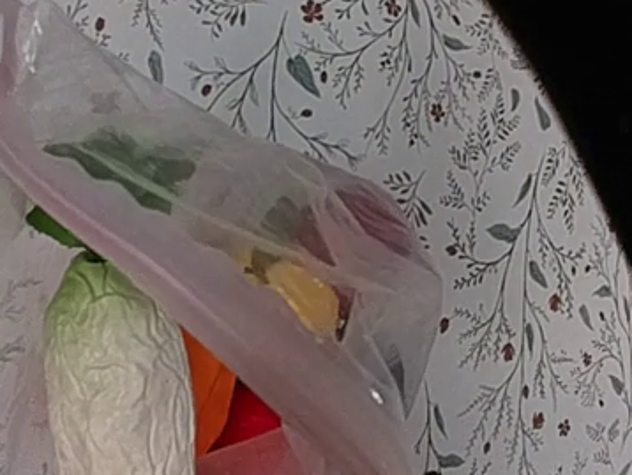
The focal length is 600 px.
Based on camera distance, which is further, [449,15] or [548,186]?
[548,186]

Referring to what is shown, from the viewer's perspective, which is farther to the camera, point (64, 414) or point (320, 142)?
point (320, 142)

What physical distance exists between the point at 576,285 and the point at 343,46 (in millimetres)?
307

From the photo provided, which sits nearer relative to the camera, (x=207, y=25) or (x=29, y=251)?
(x=29, y=251)

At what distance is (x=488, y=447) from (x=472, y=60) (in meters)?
0.321

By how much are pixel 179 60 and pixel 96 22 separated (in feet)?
0.188

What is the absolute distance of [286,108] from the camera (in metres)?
0.389

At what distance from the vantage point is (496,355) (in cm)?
46.1

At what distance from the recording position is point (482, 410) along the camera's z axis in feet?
1.472

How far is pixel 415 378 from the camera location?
409 mm

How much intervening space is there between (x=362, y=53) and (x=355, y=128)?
0.193 ft

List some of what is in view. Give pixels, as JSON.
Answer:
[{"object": "pink-white zipper strip", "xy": [186, 230]}]

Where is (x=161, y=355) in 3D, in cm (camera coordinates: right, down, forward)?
(-4.8, 3.7, 18.0)

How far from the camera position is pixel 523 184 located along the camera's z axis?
49.7 cm

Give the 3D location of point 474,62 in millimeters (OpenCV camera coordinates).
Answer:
(133, -148, 483)

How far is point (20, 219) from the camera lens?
29.7cm

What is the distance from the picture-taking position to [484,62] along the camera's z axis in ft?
1.606

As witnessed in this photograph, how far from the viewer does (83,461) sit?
172 millimetres
